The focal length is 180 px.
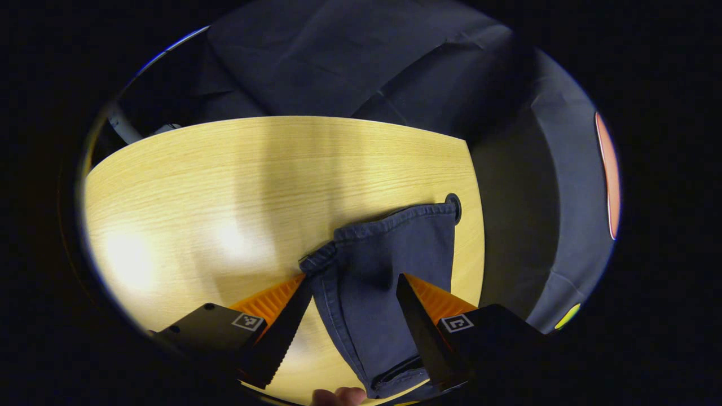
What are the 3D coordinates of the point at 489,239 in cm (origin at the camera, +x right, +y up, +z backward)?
(28.7, -8.1, -31.9)

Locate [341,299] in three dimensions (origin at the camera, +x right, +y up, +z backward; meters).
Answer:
(-0.017, -0.101, -0.154)

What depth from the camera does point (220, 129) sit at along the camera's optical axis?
0.125m

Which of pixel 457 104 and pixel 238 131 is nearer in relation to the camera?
pixel 238 131

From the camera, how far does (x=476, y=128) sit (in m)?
0.297

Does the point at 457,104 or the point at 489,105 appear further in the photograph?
the point at 457,104

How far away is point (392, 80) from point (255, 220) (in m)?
0.480

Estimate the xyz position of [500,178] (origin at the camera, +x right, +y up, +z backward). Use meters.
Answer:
(0.279, 0.065, -0.276)

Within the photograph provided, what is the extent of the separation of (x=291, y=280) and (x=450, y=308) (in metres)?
0.119

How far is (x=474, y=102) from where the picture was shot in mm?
270

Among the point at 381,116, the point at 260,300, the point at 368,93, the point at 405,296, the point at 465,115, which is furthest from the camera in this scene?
the point at 381,116

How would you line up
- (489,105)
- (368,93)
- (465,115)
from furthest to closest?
(368,93)
(465,115)
(489,105)

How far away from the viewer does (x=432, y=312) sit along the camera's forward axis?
0.082 meters

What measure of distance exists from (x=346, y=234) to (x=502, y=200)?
0.324 meters

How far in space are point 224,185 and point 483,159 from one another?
0.432 meters

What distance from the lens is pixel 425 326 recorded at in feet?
0.239

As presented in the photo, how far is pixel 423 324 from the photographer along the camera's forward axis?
7.6 cm

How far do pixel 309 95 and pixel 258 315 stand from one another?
0.608 metres

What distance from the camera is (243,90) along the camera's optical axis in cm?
43.2

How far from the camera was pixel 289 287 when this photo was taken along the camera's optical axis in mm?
117

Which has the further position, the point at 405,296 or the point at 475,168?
the point at 475,168

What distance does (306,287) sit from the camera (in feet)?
0.444

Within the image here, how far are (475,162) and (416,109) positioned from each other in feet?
0.757
